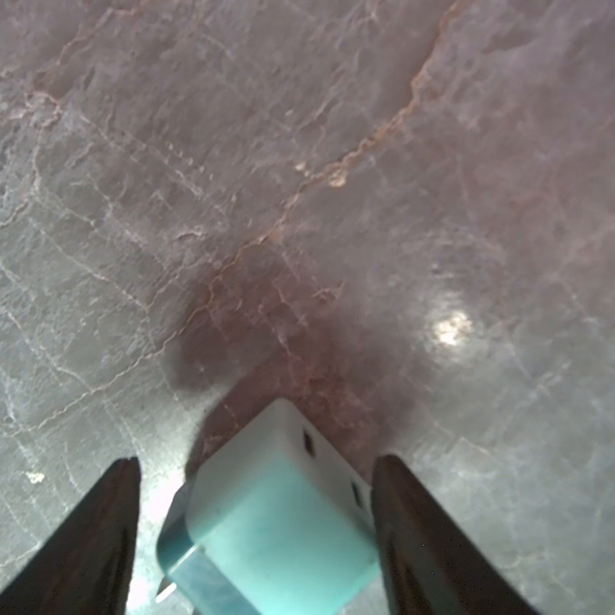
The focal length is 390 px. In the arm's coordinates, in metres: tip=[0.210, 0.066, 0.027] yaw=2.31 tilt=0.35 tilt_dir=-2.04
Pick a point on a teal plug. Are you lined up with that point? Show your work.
Teal plug: at (272, 526)
Spot straight below the gripper: (252, 482)
Offset right in the picture ≈ 0.006 m
Offset up in the picture ≈ -0.003 m
Picture right, in the arm's axes = (cos(yaw), sin(yaw)) = (cos(2.31), sin(2.31)) = (-0.674, 0.739)
Picture up, in the arm's axes = (-sin(yaw), cos(yaw)) = (-0.739, -0.674)
Move = offset right * picture right + offset up * picture up = 0.006 * (-0.674, 0.739) + (-0.003) * (-0.739, -0.674) = (-0.002, 0.006) m
New position = tip + move = (0.210, 0.066) + (-0.002, 0.006) = (0.208, 0.072) m
Distance to move = sqrt((-0.002)^2 + 0.006^2) = 0.006 m
Lined up (within 0.02 m)? 0.006 < 0.02, so yes
